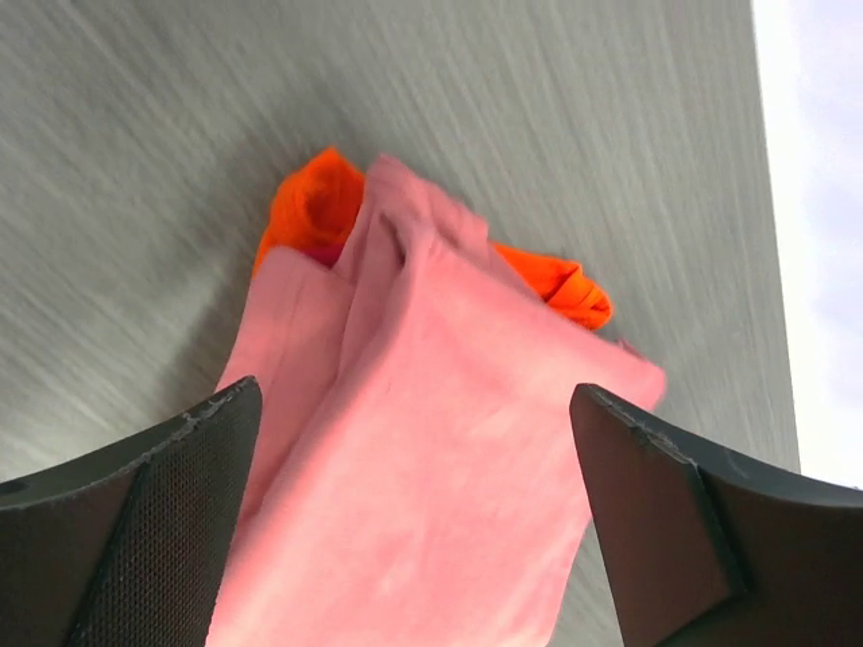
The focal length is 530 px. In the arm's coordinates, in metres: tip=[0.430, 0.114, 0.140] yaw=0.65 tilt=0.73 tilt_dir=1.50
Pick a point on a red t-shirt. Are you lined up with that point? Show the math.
Red t-shirt: at (445, 391)
Going straight down, the gripper lands at: (330, 319)
Offset right in the image ~ 0.045 m
Offset up in the image ~ -0.037 m
Image right, in the arm's axes = (cos(yaw), sin(yaw)) = (cos(0.65), sin(0.65)) = (0.796, 0.605)
Image up, in the arm's axes = (-sin(yaw), cos(yaw)) = (-0.605, 0.796)
Move = offset right * image right + offset up * image up = 0.045 * (0.796, 0.605) + (-0.037) * (-0.605, 0.796) = (0.058, -0.002) m
New position = tip + move = (0.430, 0.114) + (0.058, -0.002) = (0.488, 0.112) m
Distance to move = sqrt(0.058**2 + (-0.002)**2) = 0.058 m
Lined up (within 0.02 m)? 0.058 >= 0.02, so no
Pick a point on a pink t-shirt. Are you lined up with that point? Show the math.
Pink t-shirt: at (445, 446)
Going straight down, the gripper lands at: (330, 319)
Offset right in the image ~ 0.045 m
Offset up in the image ~ -0.064 m
Image right, in the arm's axes = (cos(yaw), sin(yaw)) = (cos(0.65), sin(0.65)) = (0.796, 0.605)
Image up, in the arm's axes = (-sin(yaw), cos(yaw)) = (-0.605, 0.796)
Move = offset right * image right + offset up * image up = 0.045 * (0.796, 0.605) + (-0.064) * (-0.605, 0.796) = (0.075, -0.024) m
New position = tip + move = (0.430, 0.114) + (0.075, -0.024) = (0.505, 0.090) m
Distance to move = sqrt(0.075**2 + (-0.024)**2) = 0.079 m
Lined up (within 0.02 m)? 0.079 >= 0.02, so no
